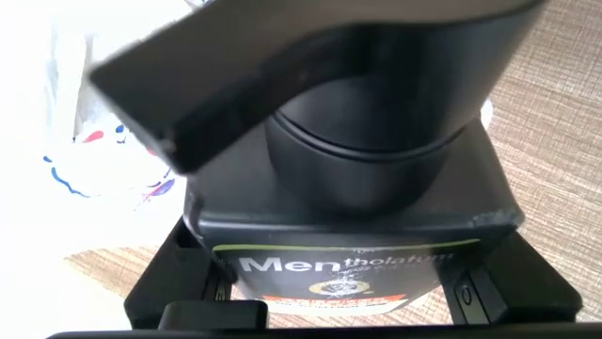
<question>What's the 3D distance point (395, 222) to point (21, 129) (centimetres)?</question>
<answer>~30.3 cm.</answer>
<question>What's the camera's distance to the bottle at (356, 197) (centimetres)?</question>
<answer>~5.6 cm.</answer>
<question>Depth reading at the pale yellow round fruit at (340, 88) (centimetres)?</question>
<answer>Pale yellow round fruit not visible.</answer>
